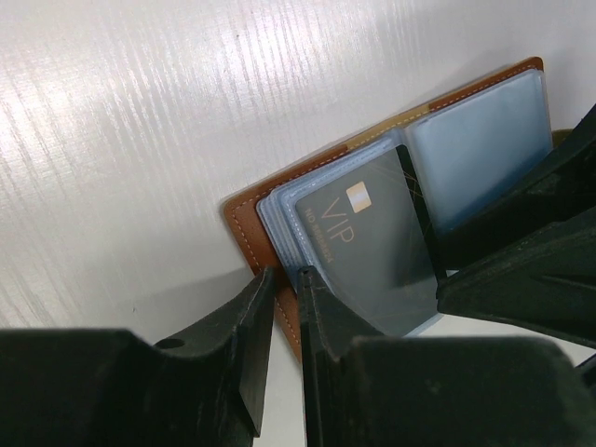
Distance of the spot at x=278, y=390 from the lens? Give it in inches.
7 inches
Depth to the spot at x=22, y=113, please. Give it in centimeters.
11 centimeters
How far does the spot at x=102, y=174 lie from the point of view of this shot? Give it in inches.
5 inches
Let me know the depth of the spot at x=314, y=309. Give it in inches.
4 inches
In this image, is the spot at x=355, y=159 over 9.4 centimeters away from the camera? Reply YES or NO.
YES
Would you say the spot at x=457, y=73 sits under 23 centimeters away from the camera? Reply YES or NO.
YES
